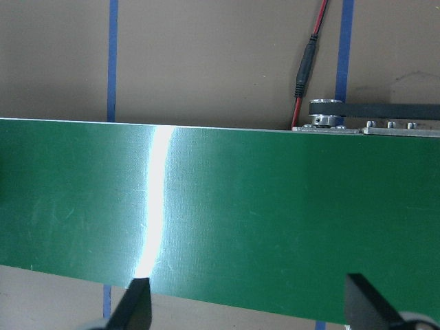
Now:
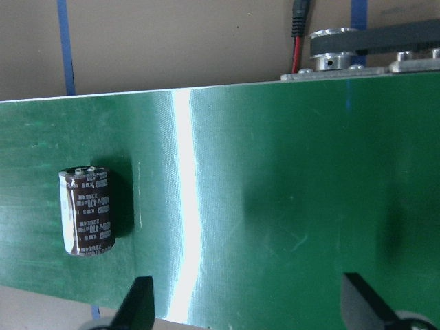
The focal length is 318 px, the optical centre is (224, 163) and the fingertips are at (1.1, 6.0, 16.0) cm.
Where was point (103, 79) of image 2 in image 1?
[141, 109]
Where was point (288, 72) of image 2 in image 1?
[292, 122]
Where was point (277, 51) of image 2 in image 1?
[282, 104]
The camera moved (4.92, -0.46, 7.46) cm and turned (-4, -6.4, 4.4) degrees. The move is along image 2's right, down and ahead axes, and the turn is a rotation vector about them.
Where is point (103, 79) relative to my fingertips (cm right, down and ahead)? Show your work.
Match in image 1: (141, 109)
Lens distortion: small
Without the rotation = (141, 109) rotated by (4, 6.4, -4.4) degrees = (172, 93)
Shift in x = 172 − 103 = 69 px
Pixels from centre = 172 − 224 = -52 px
Depth = (focal length × move right − pixels from centre × move ahead) / shift = (318 × 4.92 − (-52) × 7.46) / 69 = (1564.56 − (-387.92)) / 69 = 1952.48 / 69 = 28.3 cm
Right of the camera = (x − centre x) × depth / focal length = (103 − 224) × 28.3 / 318 = -10.8 cm
Down from the camera = (y − centre y) × depth / focal length = (79 − 163) × 28.3 / 318 = -7.5 cm
Offset = (right, down, depth) − fingertips = (-10.8, -7.5, 28.3) − (1.1, 6.0, 16.0) = (-11.9, -13.5, 12.3) cm
Would the fingertips close on that exact spot? no
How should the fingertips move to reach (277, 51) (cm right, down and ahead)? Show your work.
Match in image 1: (282, 104)
Lens distortion: small
Without the rotation = (282, 104) rotated by (4, 6.4, -4.4) degrees = (315, 73)
Shift in x = 315 − 277 = 38 px
Pixels from centre = 315 − 224 = 91 px
Depth = (focal length × move right − pixels from centre × move ahead) / shift = (318 × 4.92 − 91 × 7.46) / 38 = (1564.56 − 678.86) / 38 = 885.7 / 38 = 23.3 cm
Right of the camera = (x − centre x) × depth / focal length = (277 − 224) × 23.3 / 318 = 3.9 cm
Down from the camera = (y − centre y) × depth / focal length = (51 − 163) × 23.3 / 318 = -8.2 cm
Offset = (right, down, depth) − fingertips = (3.9, -8.2, 23.3) − (1.1, 6.0, 16.0) = (2.8, -14.2, 7.3) cm
Would the fingertips close on that exact spot? no
